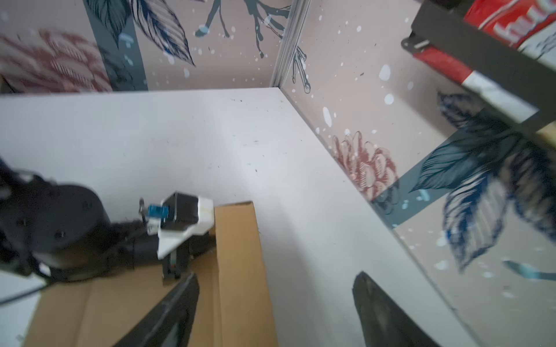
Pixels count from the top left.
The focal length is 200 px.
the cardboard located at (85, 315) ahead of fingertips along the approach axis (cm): 8.7
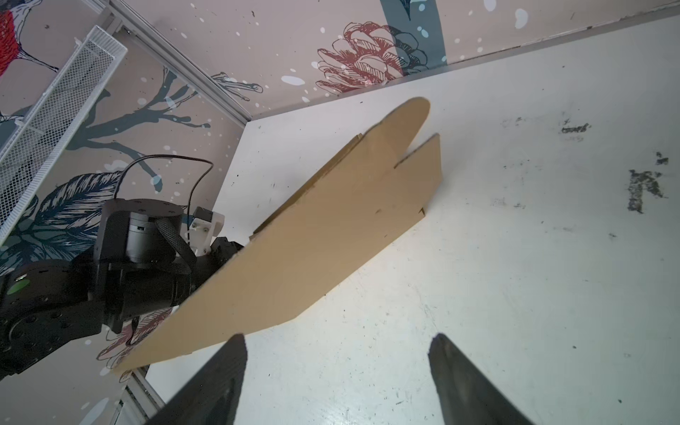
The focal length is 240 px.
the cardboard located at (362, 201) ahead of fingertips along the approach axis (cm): 16.5
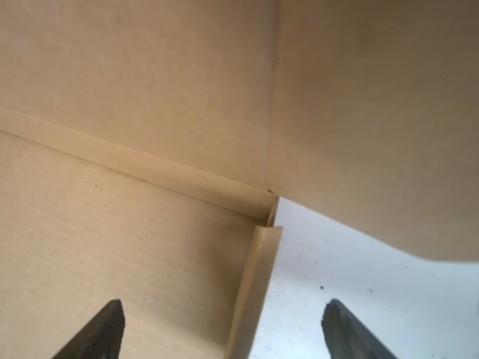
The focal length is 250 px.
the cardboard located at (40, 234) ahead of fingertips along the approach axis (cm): 8.6
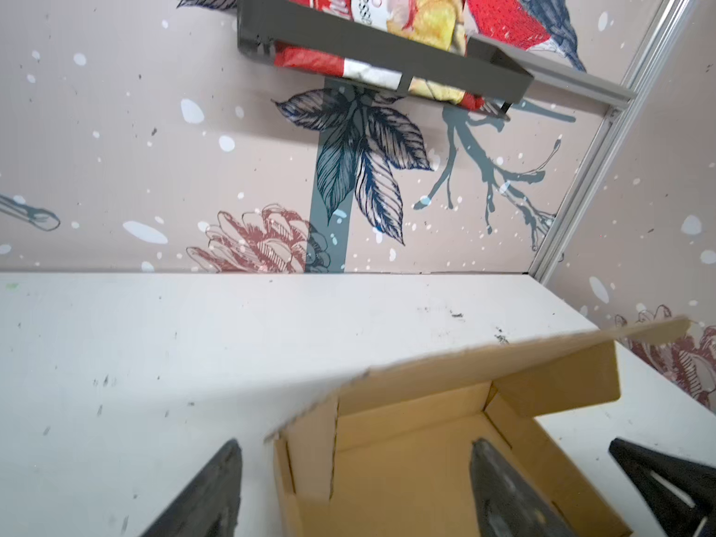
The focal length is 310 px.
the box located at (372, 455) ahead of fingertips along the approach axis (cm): 15.8
